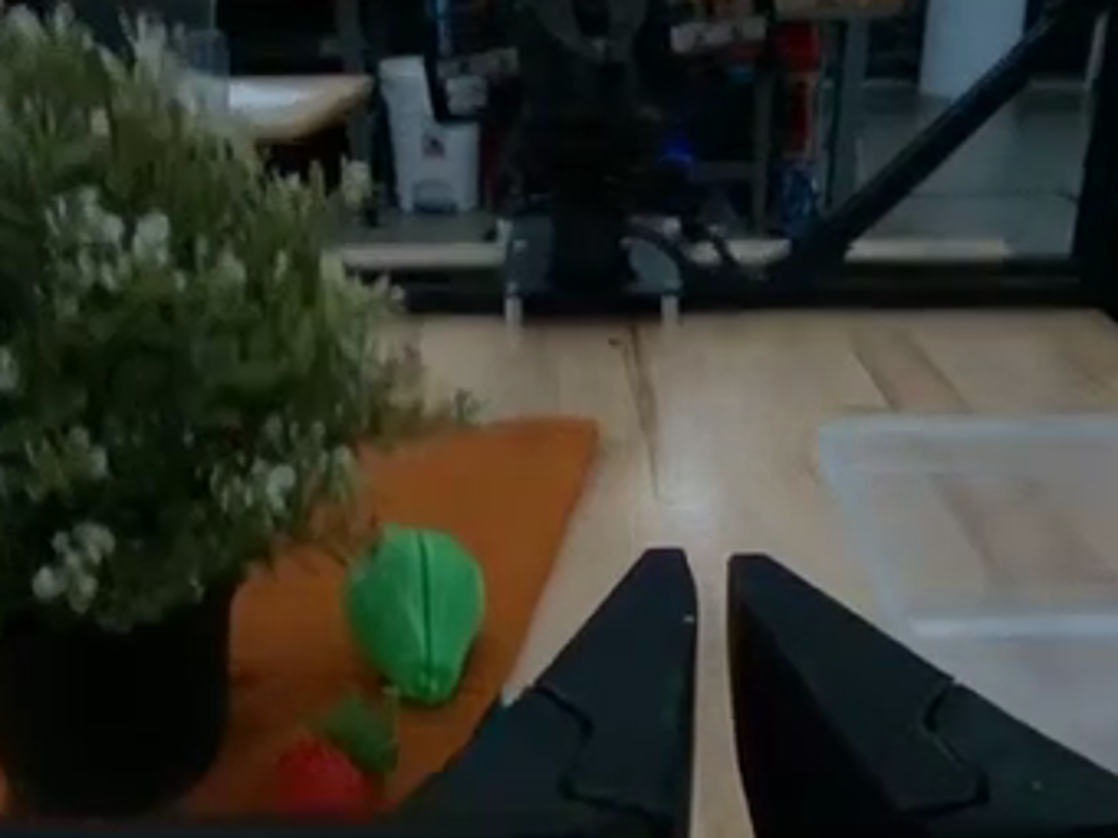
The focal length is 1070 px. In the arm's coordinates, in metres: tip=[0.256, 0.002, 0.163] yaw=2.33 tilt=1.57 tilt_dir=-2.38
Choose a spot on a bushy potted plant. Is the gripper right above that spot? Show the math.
Bushy potted plant: at (27, 379)
Spot straight below the gripper: below the picture
Error right in the picture ≈ -0.133 m
Error up in the picture ≈ 0.113 m
Picture right, in the arm's axes = (cos(yaw), sin(yaw)) = (cos(2.33), sin(2.33)) = (-0.688, 0.725)
Picture up, in the arm's axes = (-sin(yaw), cos(yaw)) = (-0.725, -0.688)
Move = error right * picture right + error up * picture up = -0.133 * (-0.688, 0.725) + 0.113 * (-0.725, -0.688) = (0.010, -0.174) m
Goal = tip + move = (0.256, 0.002) + (0.010, -0.174) = (0.266, -0.172) m
Distance to move = sqrt(0.010^2 + (-0.174)^2) = 0.174 m
Lined up (within 0.02 m)? 0.174 >= 0.02, so no
